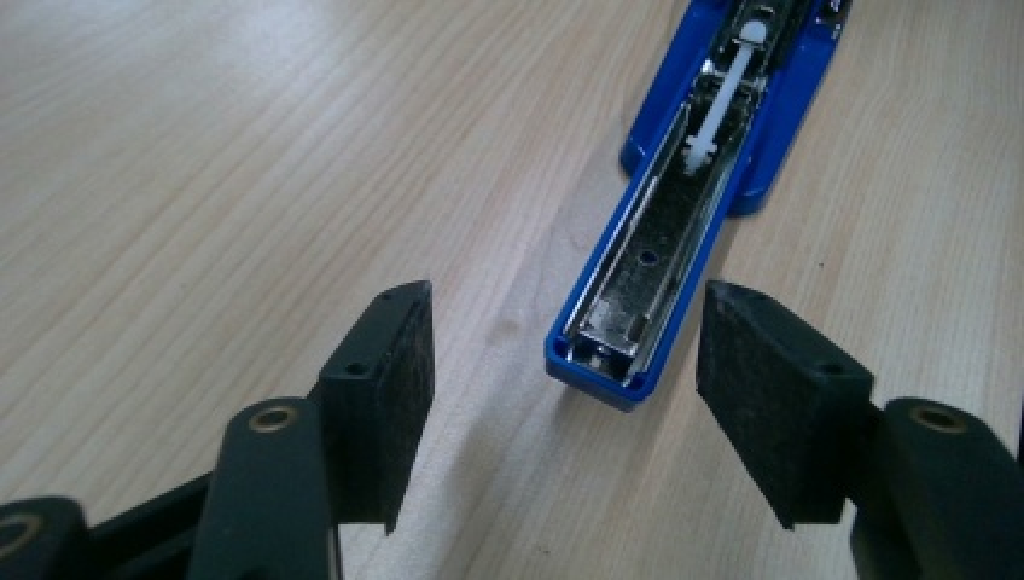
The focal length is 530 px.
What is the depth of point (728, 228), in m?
0.17
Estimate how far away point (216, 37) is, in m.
0.22
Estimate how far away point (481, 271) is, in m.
0.16
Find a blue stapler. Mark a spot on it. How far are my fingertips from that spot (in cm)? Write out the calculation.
Where the fingertips would meet: at (535, 267), depth ≈ 10.8 cm
Blue stapler: at (716, 126), depth ≈ 14.6 cm
Forward = object depth - fingertip depth = 14.6 - 10.8 = 3.8 cm
Right of the fingertips ≈ 5.2 cm
Down from the fingertips ≈ -4.1 cm
Total distance = √(forward² + right² + down²) = √(3.8² + 5.2² + (-4.1)²) = 7.6 cm
